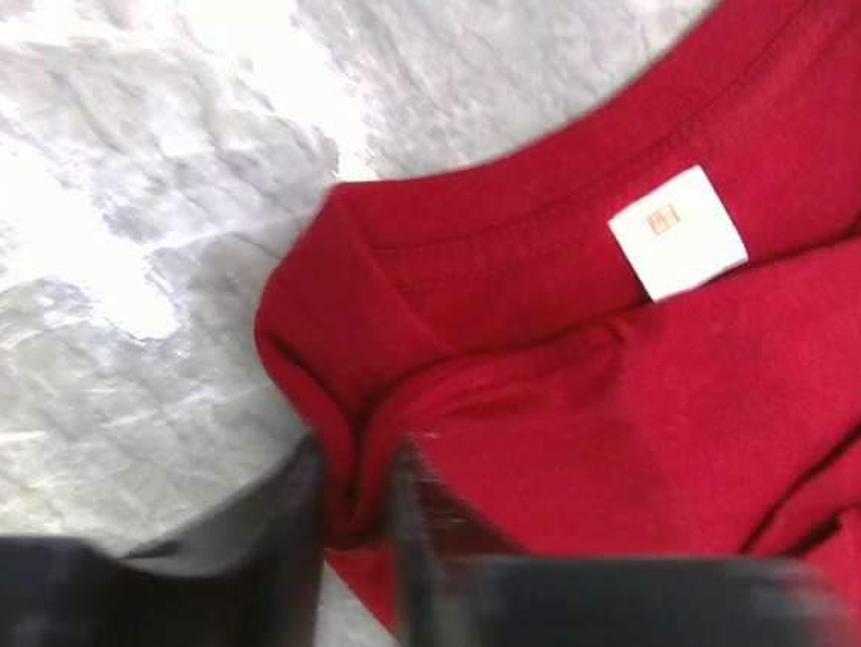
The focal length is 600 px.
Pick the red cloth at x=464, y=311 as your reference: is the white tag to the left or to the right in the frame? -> right
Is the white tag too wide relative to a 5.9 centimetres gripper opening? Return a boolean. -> false
